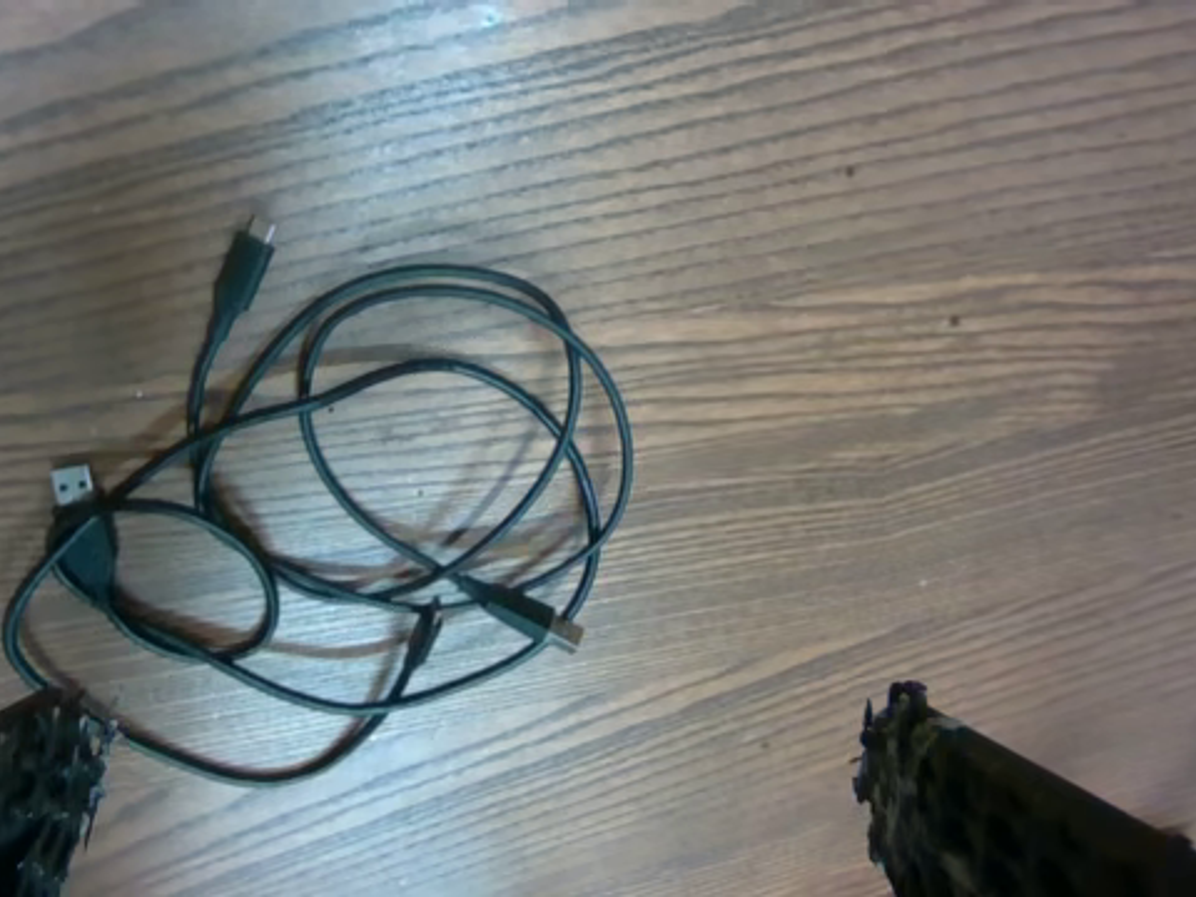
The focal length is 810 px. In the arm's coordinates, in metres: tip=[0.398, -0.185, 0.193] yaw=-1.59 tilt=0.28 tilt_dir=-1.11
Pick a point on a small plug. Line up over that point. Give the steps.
Small plug: pixel (260, 240)
Spot straight below the gripper: (347, 363)
Offset right in the picture ≈ -0.026 m
Offset up in the picture ≈ 0.042 m
Picture right, in the arm's axes = (cos(yaw), sin(yaw)) = (cos(-1.59), sin(-1.59)) = (-0.019, -1.000)
Picture up, in the arm's axes = (-sin(yaw), cos(yaw)) = (1.000, -0.019)
Move = offset right × picture right + offset up × picture up = -0.026 × (-0.019, -1.000) + 0.042 × (1.000, -0.019) = (0.042, 0.025) m
New position = tip + move = (0.398, -0.185) + (0.042, 0.025) = (0.440, -0.160) m
Distance to move = √(0.042² + 0.025²) = 0.049 m
Lined up to begin with (within 0.02 m)? 0.049 ≥ 0.02, so no
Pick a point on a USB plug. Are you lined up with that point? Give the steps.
USB plug: pixel (73, 482)
Spot straight below the gripper: (347, 363)
Offset right in the picture ≈ -0.091 m
Offset up in the picture ≈ -0.035 m
Picture right, in the arm's axes = (cos(yaw), sin(yaw)) = (cos(-1.59), sin(-1.59)) = (-0.019, -1.000)
Picture up, in the arm's axes = (-sin(yaw), cos(yaw)) = (1.000, -0.019)
Move = offset right × picture right + offset up × picture up = -0.091 × (-0.019, -1.000) + (-0.035) × (1.000, -0.019) = (-0.033, 0.092) m
New position = tip + move = (0.398, -0.185) + (-0.033, 0.092) = (0.365, -0.093) m
Distance to move = √((-0.033)² + 0.092²) = 0.098 m
Lined up (within 0.02 m)? 0.098 ≥ 0.02, so no
